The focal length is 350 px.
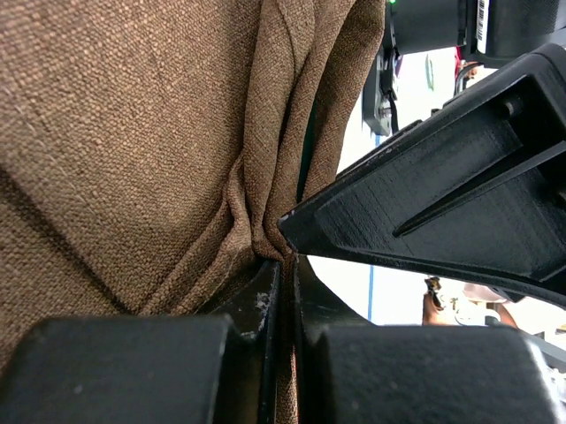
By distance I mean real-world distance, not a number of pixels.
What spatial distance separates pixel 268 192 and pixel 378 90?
205 millimetres

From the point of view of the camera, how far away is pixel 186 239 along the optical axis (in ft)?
0.348

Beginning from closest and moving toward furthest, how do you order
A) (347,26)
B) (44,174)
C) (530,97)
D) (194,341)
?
(194,341) → (44,174) → (530,97) → (347,26)

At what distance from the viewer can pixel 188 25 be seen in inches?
3.92

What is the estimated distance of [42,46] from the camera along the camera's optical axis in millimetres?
66

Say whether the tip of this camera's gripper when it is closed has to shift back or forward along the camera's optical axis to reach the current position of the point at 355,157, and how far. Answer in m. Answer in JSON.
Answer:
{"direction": "forward", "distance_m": 0.122}

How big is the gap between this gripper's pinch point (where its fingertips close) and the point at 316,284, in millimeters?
44

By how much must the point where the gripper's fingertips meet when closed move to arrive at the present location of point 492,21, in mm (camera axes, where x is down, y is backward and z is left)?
(-158, -100, -150)

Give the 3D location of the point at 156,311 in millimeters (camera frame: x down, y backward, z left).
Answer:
(27, -95, 36)

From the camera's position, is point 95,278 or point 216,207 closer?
point 95,278

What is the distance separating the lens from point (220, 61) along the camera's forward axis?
11.4cm

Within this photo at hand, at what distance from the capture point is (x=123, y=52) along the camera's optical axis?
8.1 centimetres

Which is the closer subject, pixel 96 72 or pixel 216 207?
pixel 96 72

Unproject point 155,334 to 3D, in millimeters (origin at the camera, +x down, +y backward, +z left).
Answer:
(12, -35, 13)

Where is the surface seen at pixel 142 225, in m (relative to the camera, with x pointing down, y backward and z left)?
(0.003, -0.091, 0.038)

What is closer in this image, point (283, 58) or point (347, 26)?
point (283, 58)

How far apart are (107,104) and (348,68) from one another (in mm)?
94

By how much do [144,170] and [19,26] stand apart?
3.8cm

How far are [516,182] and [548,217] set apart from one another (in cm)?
1.5

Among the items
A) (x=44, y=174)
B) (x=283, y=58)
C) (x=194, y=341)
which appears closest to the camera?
(x=194, y=341)

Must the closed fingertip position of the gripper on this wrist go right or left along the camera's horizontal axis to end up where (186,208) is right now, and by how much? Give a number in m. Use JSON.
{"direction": "left", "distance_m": 0.029}

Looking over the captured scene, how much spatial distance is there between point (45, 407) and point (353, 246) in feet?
0.294

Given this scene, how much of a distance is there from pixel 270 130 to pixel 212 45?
0.032 meters

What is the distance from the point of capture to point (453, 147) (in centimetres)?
10.2

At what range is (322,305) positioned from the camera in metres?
0.090

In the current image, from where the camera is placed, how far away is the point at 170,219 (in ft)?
0.327

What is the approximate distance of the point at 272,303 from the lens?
95 mm
